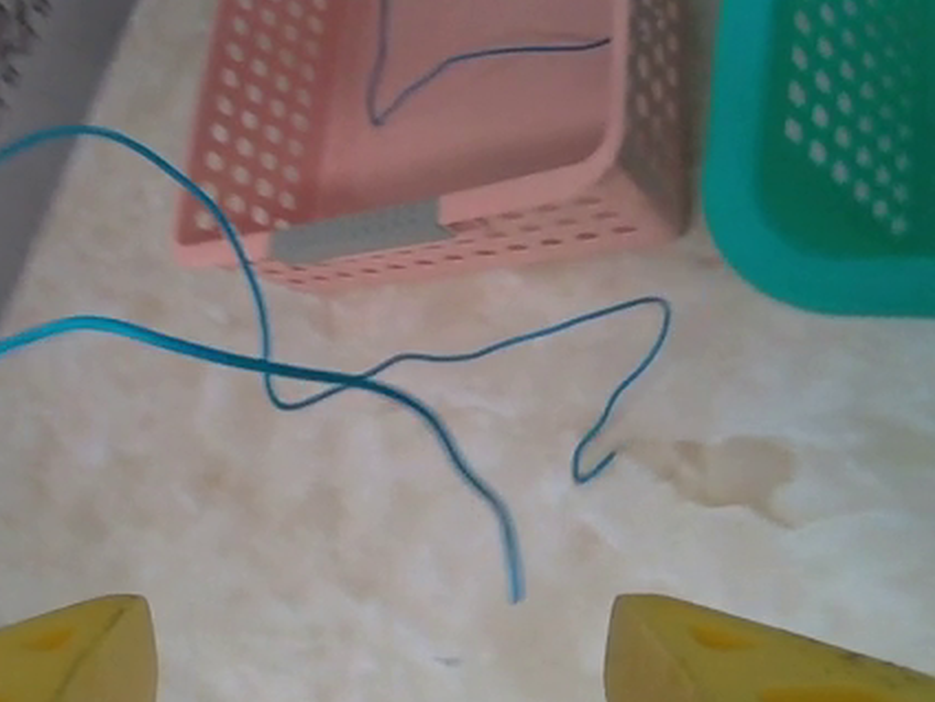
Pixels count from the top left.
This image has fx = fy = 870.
- fingertip-to-pink basket at [335, 192] lateral offset: Left 0.020 m
- the teal basket at [896, 130] left/right of gripper: Right
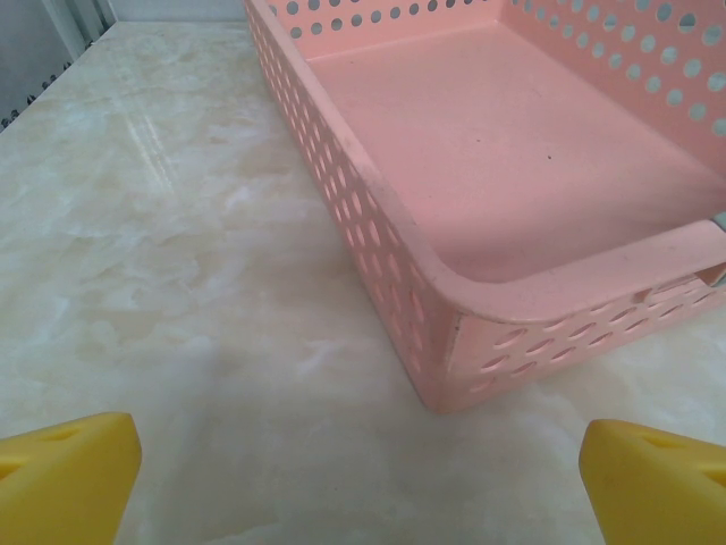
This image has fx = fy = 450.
- fingertip-to-pink basket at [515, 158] lateral offset: Right 0.084 m
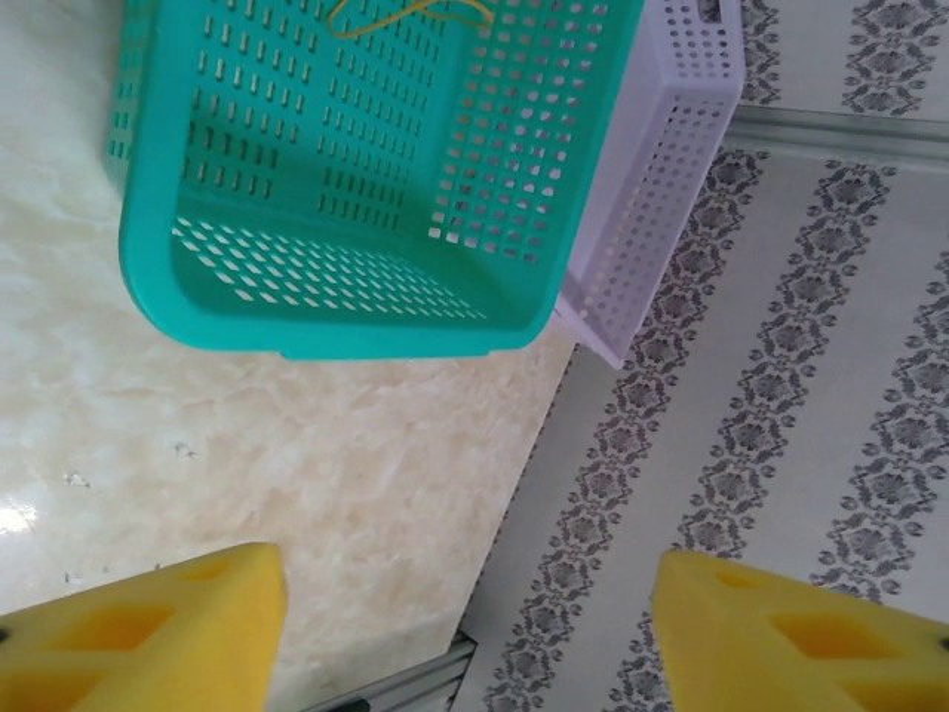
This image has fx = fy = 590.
- fingertip-to-teal basket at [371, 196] lateral offset: Left 0.060 m
